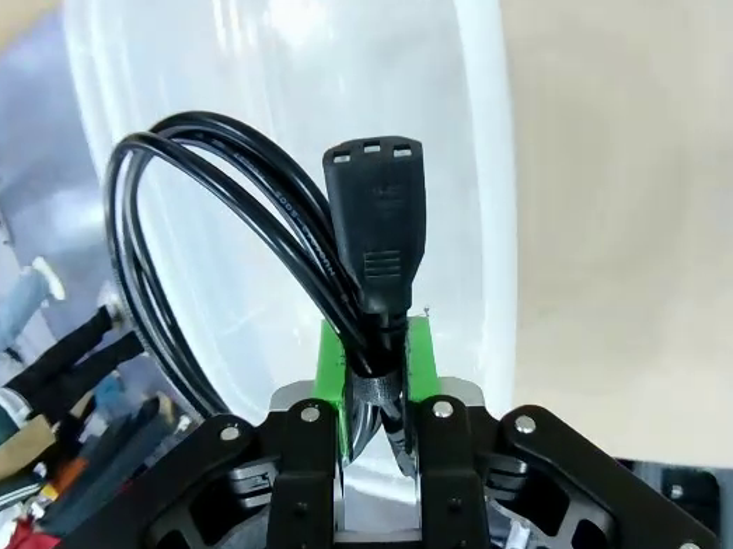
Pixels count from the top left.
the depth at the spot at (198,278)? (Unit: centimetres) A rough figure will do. 32
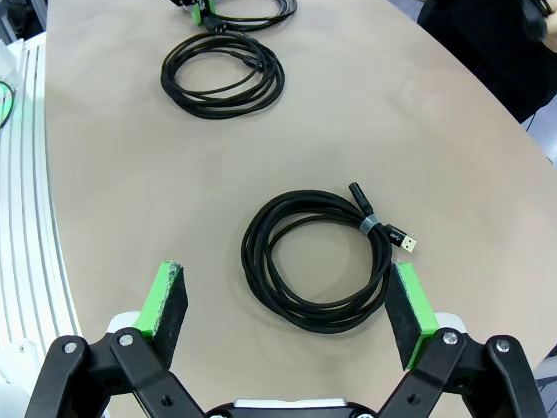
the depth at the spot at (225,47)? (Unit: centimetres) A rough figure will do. 47
